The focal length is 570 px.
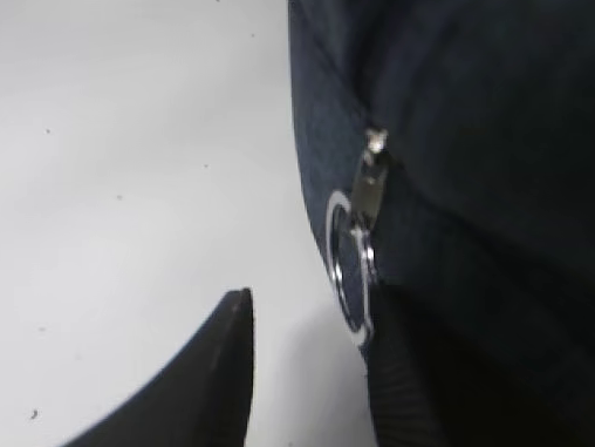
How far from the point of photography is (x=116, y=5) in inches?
11.29

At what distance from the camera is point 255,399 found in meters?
0.172

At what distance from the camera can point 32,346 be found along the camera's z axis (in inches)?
7.45

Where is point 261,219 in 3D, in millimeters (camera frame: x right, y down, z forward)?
(-13, -1, 209)

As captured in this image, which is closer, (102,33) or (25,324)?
(25,324)

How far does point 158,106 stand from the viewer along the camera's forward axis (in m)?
0.245

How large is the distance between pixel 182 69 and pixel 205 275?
10.6 centimetres

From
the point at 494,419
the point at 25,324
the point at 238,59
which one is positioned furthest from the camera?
the point at 238,59

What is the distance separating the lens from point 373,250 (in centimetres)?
10.5

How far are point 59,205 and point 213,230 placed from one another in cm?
6.1

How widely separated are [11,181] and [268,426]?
0.462 feet

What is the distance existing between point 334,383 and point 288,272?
0.041 meters

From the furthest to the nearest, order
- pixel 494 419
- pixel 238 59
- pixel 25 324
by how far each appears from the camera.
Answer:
pixel 238 59
pixel 25 324
pixel 494 419

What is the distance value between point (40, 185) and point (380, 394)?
17.0cm

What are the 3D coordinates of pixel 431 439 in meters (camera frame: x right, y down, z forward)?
(0.017, 0.027, 0.073)

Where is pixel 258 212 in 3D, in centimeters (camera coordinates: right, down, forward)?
(-1.4, -0.4, 21.1)

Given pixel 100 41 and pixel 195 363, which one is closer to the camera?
pixel 195 363

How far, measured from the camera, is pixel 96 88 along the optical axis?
10.01 inches

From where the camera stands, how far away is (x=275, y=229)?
20.6 centimetres

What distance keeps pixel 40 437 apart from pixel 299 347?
7.9cm

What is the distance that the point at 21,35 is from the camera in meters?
0.278

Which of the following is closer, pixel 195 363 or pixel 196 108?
pixel 195 363

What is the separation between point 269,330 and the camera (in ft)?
0.605
